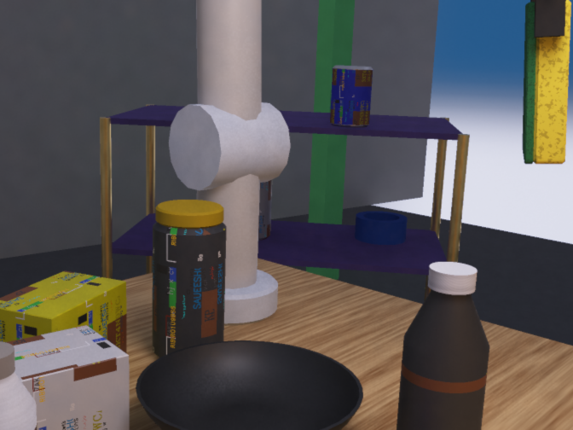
The z-distance from the camera to the bottle near column 444, row 356 is forty-eight centimetres.
The Euclidean distance from the bottle near column 444, row 356 to pixel column 119, row 299 measures thirty-five centimetres.
The sponge near column 545, row 93 appears at a camera distance of fifty-four centimetres.
The range from the camera to the jar near column 188, row 275 is seventy centimetres.
The scene depth at pixel column 199, row 56 is eighty-one centimetres.
The camera is separated from pixel column 210, row 321 by seventy-two centimetres.
